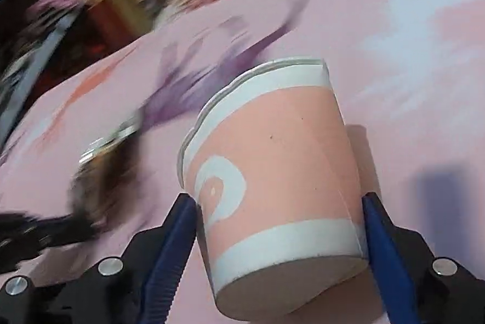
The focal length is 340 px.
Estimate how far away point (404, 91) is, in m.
0.164
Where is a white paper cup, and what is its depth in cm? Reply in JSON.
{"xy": [269, 171], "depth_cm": 10.5}
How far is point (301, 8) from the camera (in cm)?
27.3
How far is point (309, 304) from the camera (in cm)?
12.1
